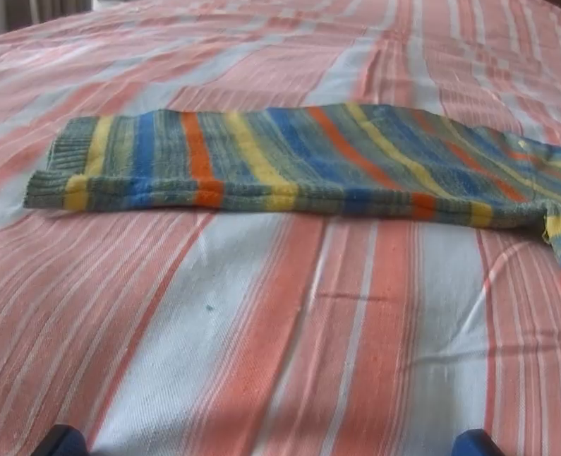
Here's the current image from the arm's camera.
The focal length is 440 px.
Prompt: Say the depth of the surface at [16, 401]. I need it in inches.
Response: 3.5

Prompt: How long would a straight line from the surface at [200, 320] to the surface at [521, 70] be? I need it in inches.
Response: 34.1

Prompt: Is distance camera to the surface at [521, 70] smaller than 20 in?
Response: nope

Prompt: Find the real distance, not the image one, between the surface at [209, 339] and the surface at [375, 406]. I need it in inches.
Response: 1.8

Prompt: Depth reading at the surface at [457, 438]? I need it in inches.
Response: 3.4

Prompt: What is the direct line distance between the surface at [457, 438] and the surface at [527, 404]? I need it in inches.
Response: 1.3

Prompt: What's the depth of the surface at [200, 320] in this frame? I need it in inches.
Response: 4.6

